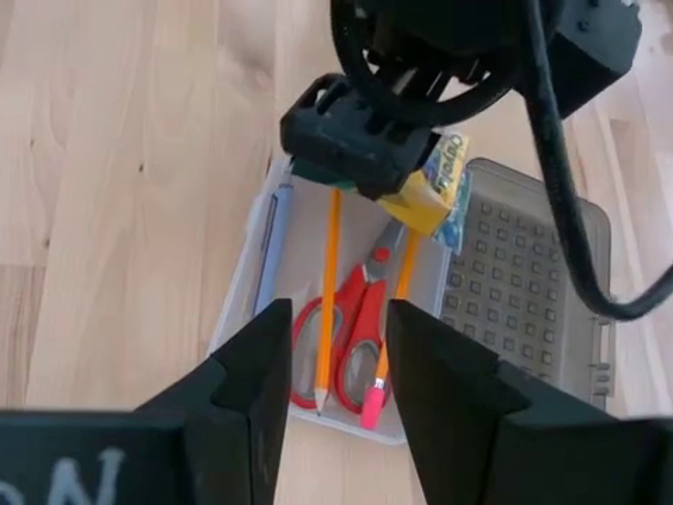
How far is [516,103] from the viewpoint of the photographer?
431 mm

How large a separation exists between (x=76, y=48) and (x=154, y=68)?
0.055 m

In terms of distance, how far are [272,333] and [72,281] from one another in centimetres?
23.3

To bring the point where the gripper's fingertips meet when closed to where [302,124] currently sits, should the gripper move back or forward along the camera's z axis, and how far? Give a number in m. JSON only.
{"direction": "forward", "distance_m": 0.067}

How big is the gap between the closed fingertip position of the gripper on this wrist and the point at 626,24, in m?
0.178

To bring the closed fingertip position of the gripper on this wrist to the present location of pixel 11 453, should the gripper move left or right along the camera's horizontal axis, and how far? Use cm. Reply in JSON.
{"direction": "left", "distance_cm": 2.5}

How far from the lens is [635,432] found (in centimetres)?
4.2

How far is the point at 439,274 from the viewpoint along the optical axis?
0.348 m

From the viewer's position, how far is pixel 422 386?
0.277 feet

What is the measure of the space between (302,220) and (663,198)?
1.190 feet

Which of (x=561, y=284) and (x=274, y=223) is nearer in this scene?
(x=274, y=223)

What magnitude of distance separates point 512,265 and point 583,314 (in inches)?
2.79

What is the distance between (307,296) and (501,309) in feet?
0.499

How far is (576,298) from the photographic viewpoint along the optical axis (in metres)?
0.383

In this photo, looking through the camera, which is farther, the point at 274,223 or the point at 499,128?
the point at 499,128

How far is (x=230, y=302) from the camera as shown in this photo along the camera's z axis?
0.285 meters

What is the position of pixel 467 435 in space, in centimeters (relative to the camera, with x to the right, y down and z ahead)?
(1.9, 2.7, 6.9)

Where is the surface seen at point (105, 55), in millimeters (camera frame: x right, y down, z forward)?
(-166, -142, 312)

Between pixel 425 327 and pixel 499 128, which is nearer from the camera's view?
pixel 425 327

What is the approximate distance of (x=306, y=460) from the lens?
0.926ft

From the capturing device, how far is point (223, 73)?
1.112 ft

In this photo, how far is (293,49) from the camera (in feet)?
1.202

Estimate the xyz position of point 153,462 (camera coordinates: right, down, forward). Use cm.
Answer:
(-1.4, 1.6, 3.3)

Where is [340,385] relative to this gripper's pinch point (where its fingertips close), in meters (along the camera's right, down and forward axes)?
(0.001, 0.067, 0.184)

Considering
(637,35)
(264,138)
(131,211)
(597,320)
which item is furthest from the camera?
(597,320)

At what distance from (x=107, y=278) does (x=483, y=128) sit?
327 millimetres

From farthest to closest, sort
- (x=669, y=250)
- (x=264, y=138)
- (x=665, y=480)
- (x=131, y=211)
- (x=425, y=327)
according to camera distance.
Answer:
(x=669, y=250)
(x=264, y=138)
(x=131, y=211)
(x=425, y=327)
(x=665, y=480)
